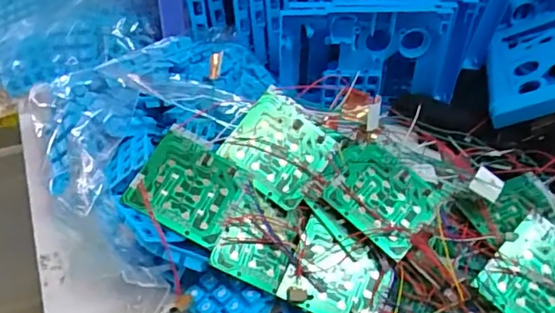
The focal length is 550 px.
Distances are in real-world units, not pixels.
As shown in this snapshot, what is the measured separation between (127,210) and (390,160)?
0.654 ft

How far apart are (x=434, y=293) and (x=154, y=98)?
0.27 metres

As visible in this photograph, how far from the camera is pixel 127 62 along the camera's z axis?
0.50 m

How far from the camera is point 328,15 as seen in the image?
519mm

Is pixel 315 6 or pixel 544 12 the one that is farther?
pixel 544 12

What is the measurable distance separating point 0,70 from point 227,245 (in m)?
0.35

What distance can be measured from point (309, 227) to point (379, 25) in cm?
22.7

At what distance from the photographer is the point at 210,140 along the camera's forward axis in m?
0.42

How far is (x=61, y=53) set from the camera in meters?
0.58

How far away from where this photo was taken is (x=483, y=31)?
599mm

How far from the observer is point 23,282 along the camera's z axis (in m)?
1.21

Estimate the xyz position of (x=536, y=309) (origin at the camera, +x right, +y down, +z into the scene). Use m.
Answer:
(0.167, 0.099, 0.358)

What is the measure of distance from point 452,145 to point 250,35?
25.3 cm

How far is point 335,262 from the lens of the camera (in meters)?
0.40

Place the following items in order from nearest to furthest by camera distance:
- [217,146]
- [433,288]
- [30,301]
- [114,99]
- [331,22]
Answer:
[433,288] < [217,146] < [114,99] < [331,22] < [30,301]

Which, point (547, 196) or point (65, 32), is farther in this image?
point (65, 32)

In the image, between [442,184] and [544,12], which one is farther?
[544,12]

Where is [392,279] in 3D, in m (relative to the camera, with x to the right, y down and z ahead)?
(0.082, 0.088, 0.397)

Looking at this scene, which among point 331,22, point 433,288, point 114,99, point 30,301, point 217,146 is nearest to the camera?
point 433,288

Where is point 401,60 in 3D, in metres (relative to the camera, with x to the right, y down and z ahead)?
(0.137, -0.106, 0.608)

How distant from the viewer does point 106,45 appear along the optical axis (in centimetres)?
58.4

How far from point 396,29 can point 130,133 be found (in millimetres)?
267

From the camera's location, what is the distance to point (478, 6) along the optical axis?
54.8cm
